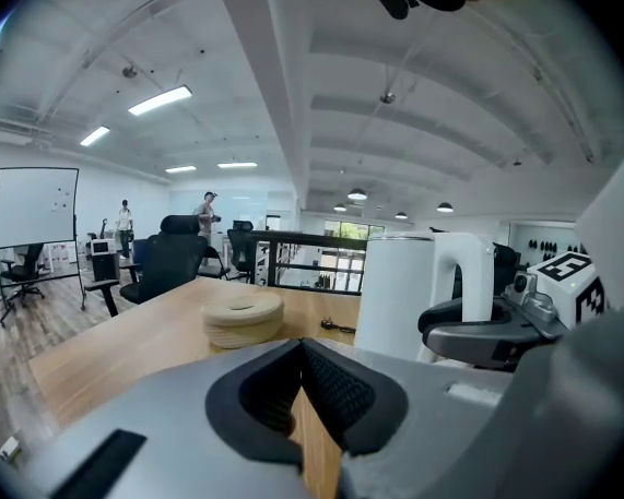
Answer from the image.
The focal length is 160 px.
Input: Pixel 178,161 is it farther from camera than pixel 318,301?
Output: Yes
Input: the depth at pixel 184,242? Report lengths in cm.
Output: 103
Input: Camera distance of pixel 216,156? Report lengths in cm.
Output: 453
